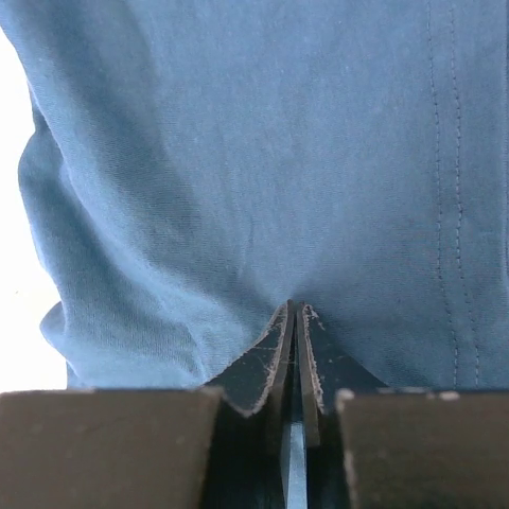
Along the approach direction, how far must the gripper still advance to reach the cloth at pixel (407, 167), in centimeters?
2.1 centimeters
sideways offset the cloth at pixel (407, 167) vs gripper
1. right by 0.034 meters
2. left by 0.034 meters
1
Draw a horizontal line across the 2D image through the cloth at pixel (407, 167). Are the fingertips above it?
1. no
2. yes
1
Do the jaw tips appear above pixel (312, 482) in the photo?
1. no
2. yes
2
